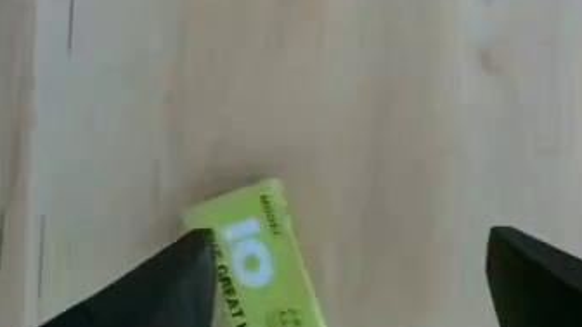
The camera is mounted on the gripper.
What is the depth value of the yellow-green box? No need to be exact.

~162 mm

What's the depth to the spot at pixel <579, 263>? No need to be exact.

~87 mm

